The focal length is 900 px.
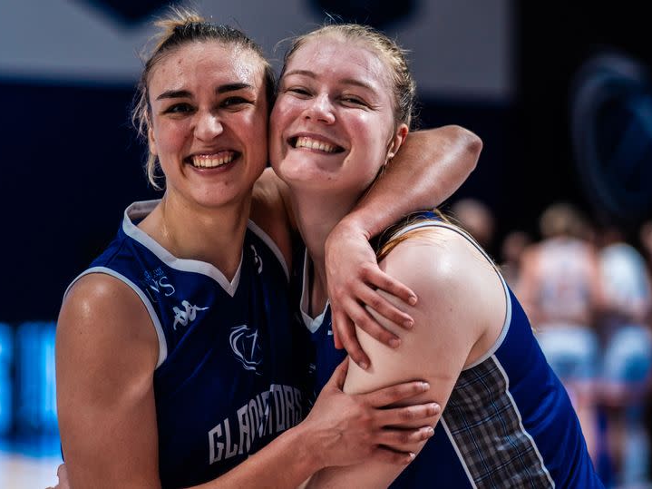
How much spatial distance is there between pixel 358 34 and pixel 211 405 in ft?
2.94

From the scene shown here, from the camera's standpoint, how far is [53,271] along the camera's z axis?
682 cm

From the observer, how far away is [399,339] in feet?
5.52

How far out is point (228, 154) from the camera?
2.05 metres

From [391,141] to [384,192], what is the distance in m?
0.20

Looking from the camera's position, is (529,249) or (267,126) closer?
(267,126)

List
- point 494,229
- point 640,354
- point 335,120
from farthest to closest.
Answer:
point 494,229 > point 640,354 > point 335,120

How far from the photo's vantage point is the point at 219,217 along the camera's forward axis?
2101 millimetres

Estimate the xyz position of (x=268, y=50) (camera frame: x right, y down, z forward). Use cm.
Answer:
(-45, -154, 718)

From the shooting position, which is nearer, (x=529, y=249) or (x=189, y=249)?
(x=189, y=249)

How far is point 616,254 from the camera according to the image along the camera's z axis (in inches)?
249

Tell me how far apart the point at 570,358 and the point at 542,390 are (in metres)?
4.27

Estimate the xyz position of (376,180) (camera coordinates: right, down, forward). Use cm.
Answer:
(12, -15, 208)

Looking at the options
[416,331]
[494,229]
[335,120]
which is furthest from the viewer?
[494,229]

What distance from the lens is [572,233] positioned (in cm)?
608

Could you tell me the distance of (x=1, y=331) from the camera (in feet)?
21.0

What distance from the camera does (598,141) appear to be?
8994 millimetres

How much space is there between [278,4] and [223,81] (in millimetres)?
5764

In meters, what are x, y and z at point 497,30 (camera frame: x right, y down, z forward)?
(1.63, -2.03, 8.57)

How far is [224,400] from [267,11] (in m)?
5.99

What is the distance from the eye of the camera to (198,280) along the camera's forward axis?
202cm

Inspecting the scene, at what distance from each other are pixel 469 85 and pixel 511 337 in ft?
22.5

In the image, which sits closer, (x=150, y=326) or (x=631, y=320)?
(x=150, y=326)
